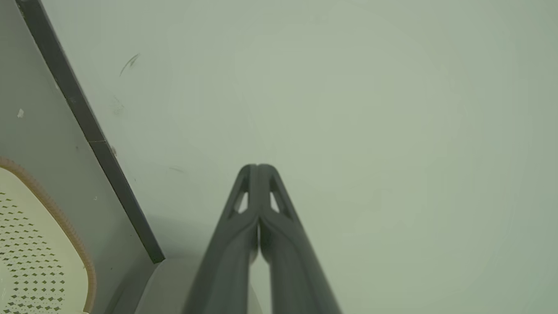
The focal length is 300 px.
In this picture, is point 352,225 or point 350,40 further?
point 352,225

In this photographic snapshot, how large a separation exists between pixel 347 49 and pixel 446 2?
16.3 cm

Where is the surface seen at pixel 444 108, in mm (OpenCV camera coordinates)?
(300, -88, 552)

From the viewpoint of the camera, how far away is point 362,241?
2.521 feet

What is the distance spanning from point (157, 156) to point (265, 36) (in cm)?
35.9

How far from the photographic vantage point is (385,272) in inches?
32.33

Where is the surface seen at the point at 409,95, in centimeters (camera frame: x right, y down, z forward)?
(23.5, -11.1, 54.4)

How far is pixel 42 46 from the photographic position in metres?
0.512

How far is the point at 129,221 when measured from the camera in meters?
0.773

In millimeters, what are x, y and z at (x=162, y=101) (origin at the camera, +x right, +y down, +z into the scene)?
(-232, -109, 578)

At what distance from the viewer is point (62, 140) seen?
56.7 cm

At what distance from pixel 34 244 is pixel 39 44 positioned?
363mm

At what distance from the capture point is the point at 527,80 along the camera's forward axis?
0.508 m

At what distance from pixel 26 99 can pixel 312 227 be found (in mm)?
649

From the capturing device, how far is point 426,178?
64.4 centimetres

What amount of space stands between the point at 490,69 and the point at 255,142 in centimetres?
43.9

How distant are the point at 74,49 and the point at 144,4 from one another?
17.4 centimetres

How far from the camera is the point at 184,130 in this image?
61.3 centimetres

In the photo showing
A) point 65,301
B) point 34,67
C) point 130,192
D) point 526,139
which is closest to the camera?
point 65,301

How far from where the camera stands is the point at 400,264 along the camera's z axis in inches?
31.52

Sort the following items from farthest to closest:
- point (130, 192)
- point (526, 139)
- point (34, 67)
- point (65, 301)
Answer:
point (130, 192)
point (526, 139)
point (34, 67)
point (65, 301)

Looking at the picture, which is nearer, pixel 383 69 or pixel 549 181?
pixel 383 69

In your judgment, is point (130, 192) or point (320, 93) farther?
point (130, 192)
